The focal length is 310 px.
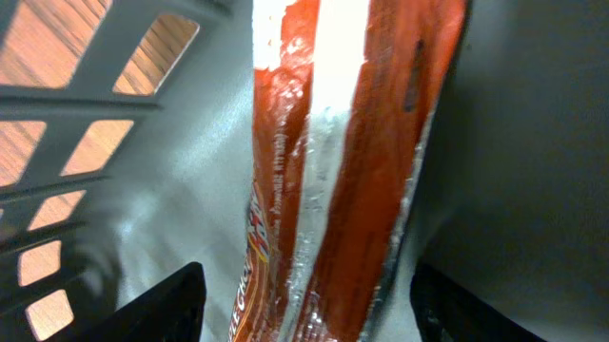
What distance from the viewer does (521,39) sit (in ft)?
0.24

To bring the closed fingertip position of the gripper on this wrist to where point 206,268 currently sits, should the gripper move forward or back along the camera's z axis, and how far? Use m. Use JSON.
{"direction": "forward", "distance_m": 0.030}

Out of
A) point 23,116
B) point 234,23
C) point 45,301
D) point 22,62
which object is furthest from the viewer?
point 22,62

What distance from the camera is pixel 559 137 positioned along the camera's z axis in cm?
7.7

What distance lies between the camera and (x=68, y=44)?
15.1 centimetres

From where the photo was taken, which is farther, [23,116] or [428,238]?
[428,238]

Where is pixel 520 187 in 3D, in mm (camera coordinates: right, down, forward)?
(57, 4, 82)

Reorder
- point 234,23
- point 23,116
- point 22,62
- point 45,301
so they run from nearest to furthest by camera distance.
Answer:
point 23,116, point 234,23, point 45,301, point 22,62

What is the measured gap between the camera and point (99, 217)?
0.409ft

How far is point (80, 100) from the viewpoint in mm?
74

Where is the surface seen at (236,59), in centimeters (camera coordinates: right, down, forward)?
(-2.2, -3.5, 9.5)

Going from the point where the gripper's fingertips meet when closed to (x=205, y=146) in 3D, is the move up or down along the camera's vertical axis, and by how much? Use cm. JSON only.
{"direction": "up", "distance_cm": 4.3}

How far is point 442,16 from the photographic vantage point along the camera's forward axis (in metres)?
0.07

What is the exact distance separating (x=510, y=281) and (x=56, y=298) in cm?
17.4

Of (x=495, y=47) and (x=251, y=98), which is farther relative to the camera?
(x=251, y=98)

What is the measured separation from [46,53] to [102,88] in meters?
0.12

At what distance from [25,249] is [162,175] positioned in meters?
0.05

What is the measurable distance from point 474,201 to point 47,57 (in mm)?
206

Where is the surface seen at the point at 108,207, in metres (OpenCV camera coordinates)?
(-0.080, 0.014, 0.123)

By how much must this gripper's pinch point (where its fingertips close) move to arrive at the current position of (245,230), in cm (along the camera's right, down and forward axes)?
(-2.2, -1.2, 1.9)

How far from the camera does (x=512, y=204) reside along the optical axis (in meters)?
0.08

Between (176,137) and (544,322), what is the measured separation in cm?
12.9

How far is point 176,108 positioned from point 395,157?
72mm

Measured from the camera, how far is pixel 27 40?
159mm

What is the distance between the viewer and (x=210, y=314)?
5.17 inches

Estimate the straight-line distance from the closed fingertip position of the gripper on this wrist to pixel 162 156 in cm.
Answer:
6.7

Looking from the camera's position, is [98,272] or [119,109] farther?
[98,272]
